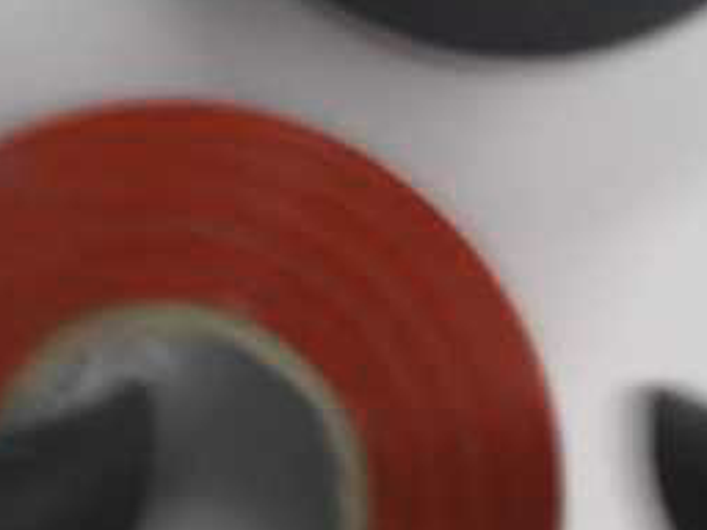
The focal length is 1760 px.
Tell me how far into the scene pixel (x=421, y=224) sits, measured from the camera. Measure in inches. 6.1
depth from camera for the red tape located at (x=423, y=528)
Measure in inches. 6.2
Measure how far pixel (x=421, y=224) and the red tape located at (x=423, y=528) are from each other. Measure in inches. 1.1
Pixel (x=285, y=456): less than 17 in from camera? Yep.
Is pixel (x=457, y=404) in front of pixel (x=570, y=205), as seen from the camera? Yep.
